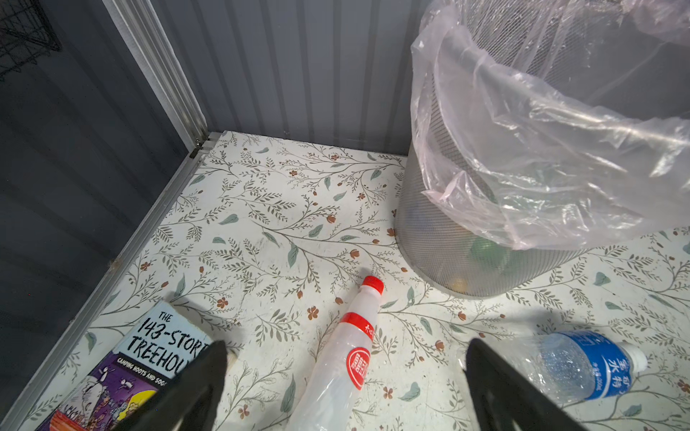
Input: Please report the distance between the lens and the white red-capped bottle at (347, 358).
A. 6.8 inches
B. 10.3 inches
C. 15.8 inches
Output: B
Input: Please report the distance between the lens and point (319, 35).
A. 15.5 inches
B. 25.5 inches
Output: A
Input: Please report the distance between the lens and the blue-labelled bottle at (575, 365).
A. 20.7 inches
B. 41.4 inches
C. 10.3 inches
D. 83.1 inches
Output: C
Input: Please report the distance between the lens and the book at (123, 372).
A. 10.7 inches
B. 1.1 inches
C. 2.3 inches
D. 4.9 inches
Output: A
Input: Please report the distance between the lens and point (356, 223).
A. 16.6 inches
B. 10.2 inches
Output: A
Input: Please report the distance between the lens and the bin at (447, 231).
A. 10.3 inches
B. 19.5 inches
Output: A
